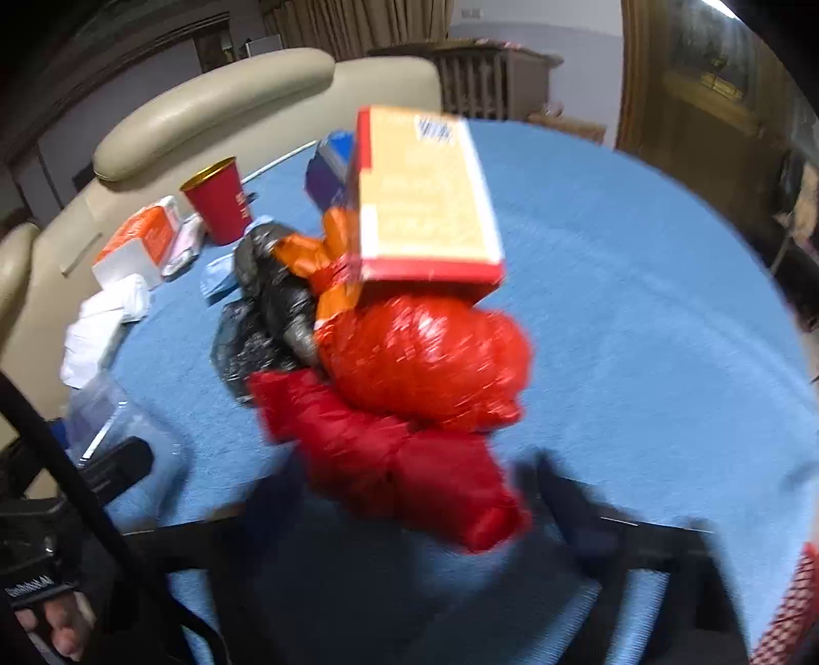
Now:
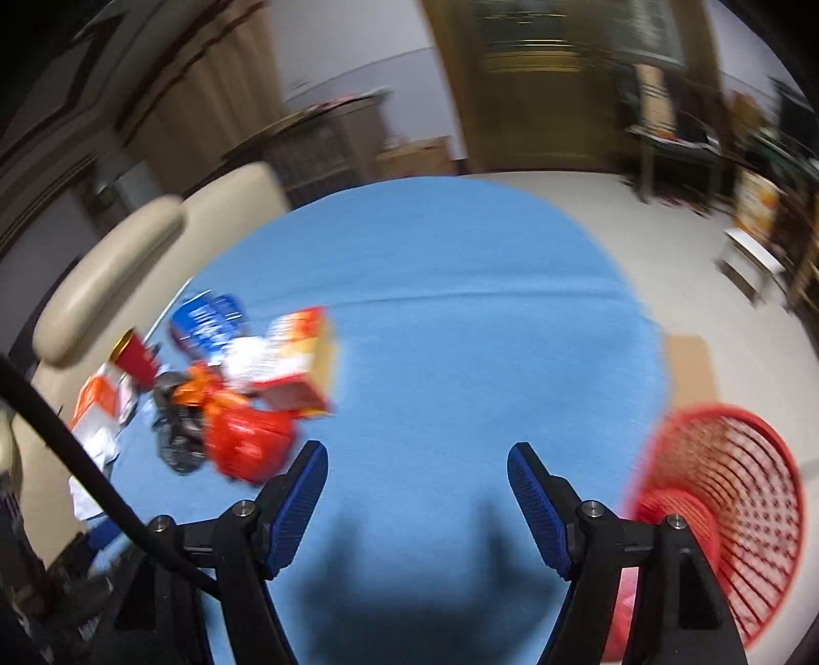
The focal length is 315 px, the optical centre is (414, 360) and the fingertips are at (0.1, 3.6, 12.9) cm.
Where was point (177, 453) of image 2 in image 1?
[245, 364]
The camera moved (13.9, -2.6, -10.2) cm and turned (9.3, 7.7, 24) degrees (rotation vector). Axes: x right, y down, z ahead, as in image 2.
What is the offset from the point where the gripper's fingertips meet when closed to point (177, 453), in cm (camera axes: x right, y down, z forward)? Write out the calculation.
Match in image 1: (245, 364)
Lens distortion: too large to triangulate
Estimated depth: about 23.9 cm
Right of the camera: about -23.6 cm
Down from the camera: about 9.4 cm
From the fingertips = (right, down, depth) - fingertips = (-23.6, 9.4, 23.9) - (0.1, 3.6, 12.9) = (-23.7, 5.8, 11.0) cm
Is that point where the fingertips would close? no
